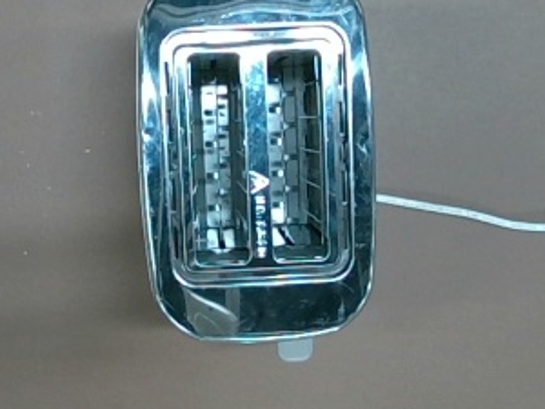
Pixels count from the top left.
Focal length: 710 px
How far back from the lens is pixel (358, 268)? 0.477 m
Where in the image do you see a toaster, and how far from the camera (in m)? (258, 171), 0.462 m
